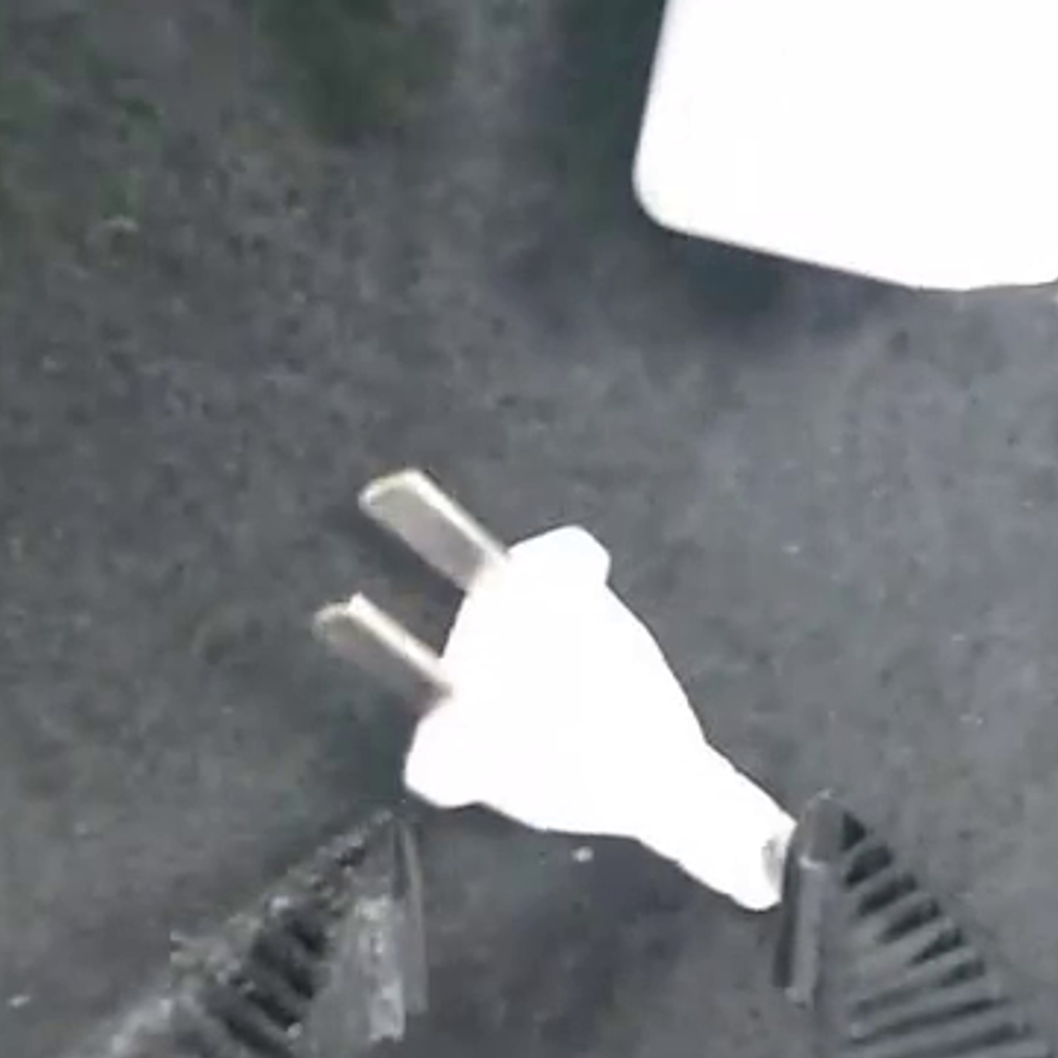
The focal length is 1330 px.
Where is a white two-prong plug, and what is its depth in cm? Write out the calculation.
Location: (551, 697)
Endpoints: (526, 826), (608, 587)
Size in pixels = √((608 − 526)² + (826 − 587)²) = 253 px
Real size ≈ 2.2 cm
Depth = focal length × real size ÷ size in pixels = 1330 × 2.2 ÷ 253 = 11.6 cm
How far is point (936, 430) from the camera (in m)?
0.12
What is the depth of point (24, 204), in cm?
9.6
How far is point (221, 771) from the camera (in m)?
0.12
